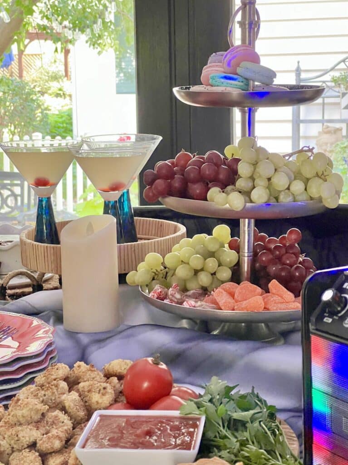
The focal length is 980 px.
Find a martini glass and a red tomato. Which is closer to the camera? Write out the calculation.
Martini glass: at (116, 172), depth ~ 156.4 cm
Red tomato: at (147, 382), depth ~ 116.8 cm
Depths: 116.8 < 156.4
Closer to the camera: red tomato
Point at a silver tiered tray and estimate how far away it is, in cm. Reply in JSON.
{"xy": [251, 96], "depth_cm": 137.2}
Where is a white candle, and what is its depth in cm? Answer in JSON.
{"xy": [90, 274], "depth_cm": 145.5}
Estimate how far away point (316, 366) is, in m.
1.019
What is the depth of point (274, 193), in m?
1.418
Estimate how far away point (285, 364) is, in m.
1.283
